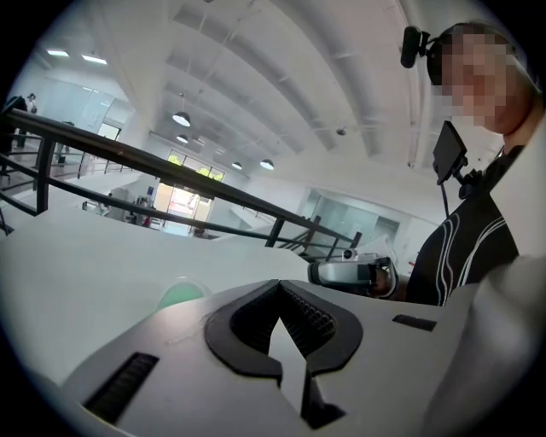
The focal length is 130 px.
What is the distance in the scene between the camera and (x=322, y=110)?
3.168 m

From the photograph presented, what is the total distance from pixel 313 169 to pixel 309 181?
0.610m

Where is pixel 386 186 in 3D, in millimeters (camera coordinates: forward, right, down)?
(3493, 3639, -1047)

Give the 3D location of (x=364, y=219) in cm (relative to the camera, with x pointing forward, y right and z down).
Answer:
(572.9, 438.0, 10.0)

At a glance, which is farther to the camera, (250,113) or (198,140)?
(198,140)

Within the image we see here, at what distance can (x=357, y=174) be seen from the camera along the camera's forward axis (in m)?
4.275

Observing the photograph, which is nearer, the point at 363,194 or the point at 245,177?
the point at 363,194

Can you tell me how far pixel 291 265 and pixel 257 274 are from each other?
1.060ft

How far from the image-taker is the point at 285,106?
3530mm

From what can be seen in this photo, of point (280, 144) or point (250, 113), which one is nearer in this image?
point (250, 113)

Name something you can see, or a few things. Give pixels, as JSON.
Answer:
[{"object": "soap", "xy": [179, 296]}]

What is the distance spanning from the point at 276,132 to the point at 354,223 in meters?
5.732

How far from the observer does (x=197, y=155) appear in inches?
276.14

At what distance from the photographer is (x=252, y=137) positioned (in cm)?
603.1

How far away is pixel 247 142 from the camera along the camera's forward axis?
6.650 metres

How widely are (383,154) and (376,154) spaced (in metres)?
0.256

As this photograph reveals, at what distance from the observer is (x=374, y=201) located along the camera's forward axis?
144.19 inches

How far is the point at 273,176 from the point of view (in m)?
7.376
